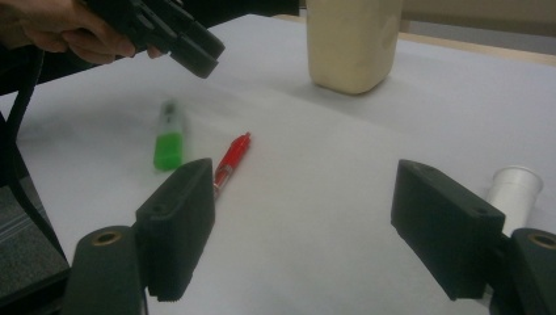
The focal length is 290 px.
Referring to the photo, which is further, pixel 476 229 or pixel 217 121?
pixel 217 121

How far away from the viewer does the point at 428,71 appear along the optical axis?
14.23 inches

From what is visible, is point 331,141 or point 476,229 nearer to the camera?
point 476,229

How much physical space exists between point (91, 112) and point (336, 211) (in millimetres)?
326

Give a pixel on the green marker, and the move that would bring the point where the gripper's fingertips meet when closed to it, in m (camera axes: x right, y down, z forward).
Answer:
[169, 134], offset (-0.113, -0.029, 0.162)

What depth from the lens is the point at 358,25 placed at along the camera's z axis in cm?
27.6

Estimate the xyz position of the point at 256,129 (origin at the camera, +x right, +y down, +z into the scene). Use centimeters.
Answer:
(-2.2, -2.9, 29.5)

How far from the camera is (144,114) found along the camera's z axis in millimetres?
336

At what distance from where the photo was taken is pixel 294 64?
41.2cm

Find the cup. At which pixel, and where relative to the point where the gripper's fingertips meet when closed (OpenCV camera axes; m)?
(354, 42), offset (0.069, -0.123, 0.176)

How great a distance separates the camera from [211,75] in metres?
0.407

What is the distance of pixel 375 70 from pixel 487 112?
11.7cm

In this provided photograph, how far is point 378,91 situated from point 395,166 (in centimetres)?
13.1

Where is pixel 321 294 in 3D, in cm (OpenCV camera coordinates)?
(2.5, 7.8, 16.1)

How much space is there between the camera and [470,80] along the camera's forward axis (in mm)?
334

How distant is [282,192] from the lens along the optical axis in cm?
22.5

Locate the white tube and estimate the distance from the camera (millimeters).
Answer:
(514, 190), 175 millimeters

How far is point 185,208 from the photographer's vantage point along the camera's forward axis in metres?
0.072

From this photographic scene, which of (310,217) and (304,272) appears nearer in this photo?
(304,272)

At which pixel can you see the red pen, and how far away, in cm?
[234,160], 24.8 cm

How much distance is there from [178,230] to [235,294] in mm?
116
